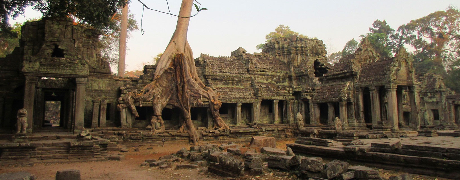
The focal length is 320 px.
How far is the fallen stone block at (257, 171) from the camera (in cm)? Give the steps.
Edge pixels: (249, 172), (263, 171)
Actual span ≈ 32.8 cm
Span in the image = √((263 − 249)² + (172 − 171)²) = 14 px
Depth = focal length × actual span / span in the image = 320 × 32.8 / 14 = 749.7 cm
